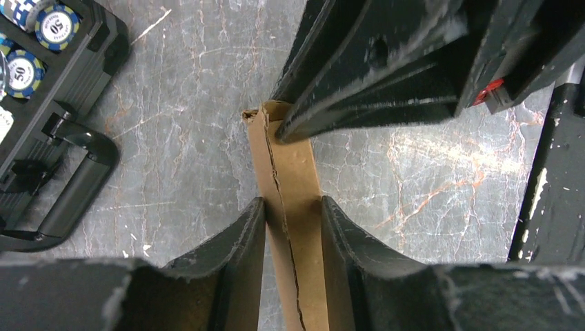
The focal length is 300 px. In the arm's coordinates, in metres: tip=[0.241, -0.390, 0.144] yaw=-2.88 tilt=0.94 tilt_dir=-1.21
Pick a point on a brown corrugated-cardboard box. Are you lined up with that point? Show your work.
Brown corrugated-cardboard box: pixel (283, 161)
Spot straight below the gripper: (293, 203)
Offset right in the image ≈ -0.004 m
Offset up in the image ≈ 0.021 m
Image right, in the arm's axes = (cos(yaw), sin(yaw)) = (cos(-2.88), sin(-2.88)) = (-0.966, -0.259)
Image up, in the arm's axes = (-sin(yaw), cos(yaw)) = (0.259, -0.966)
Move = offset right × image right + offset up × image up = -0.004 × (-0.966, -0.259) + 0.021 × (0.259, -0.966) = (0.009, -0.019) m
New position = tip + move = (0.241, -0.390) + (0.009, -0.019) = (0.250, -0.409) m
Distance to move = √(0.009² + (-0.019)²) = 0.021 m
Lined up (within 0.02 m)? 0.021 ≥ 0.02, so no
